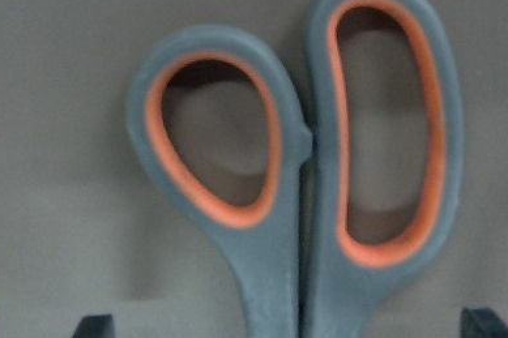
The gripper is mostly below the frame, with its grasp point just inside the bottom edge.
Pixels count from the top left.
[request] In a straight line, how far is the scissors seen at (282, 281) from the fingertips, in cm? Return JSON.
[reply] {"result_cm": 2.1}
